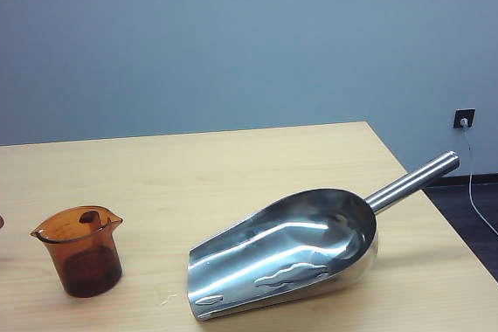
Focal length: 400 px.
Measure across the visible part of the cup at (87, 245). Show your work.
Physical size ≈ 8.1 cm
Endpoints: (66, 210), (112, 287)
Apparent size = √((112 - 66)² + (287 - 210)²) = 90 px
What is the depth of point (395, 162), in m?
0.561
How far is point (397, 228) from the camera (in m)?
0.415
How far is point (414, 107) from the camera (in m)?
1.896
